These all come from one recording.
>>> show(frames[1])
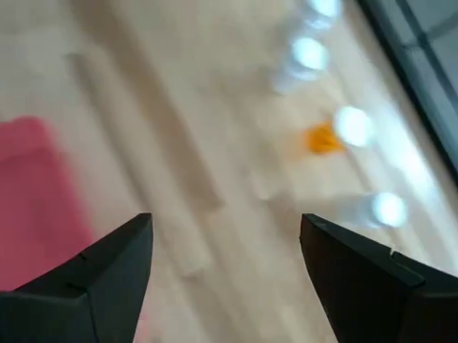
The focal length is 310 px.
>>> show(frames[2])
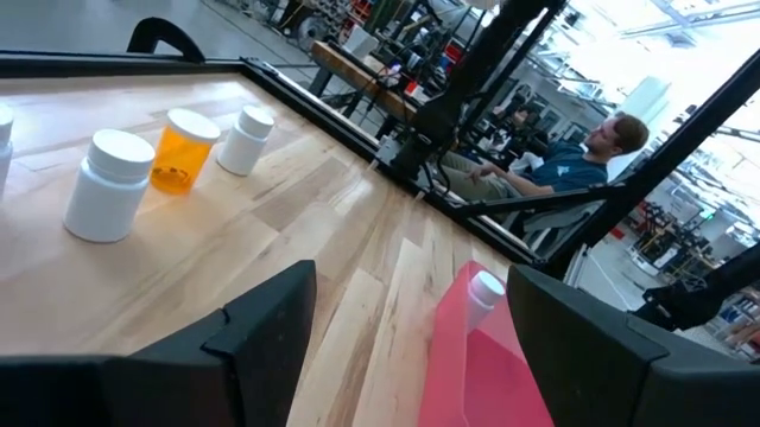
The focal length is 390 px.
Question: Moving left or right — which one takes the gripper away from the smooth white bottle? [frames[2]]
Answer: Left.

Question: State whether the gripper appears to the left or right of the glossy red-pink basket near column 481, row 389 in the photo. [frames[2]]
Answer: Left.

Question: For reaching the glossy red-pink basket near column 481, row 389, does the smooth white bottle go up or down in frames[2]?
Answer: Down.

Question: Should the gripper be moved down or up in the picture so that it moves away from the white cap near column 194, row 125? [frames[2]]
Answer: Down.

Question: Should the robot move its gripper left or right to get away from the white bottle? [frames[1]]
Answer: Left.

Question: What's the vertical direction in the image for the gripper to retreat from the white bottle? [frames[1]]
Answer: Down.

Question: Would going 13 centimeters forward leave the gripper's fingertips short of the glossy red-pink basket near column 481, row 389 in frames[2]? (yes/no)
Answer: Yes.

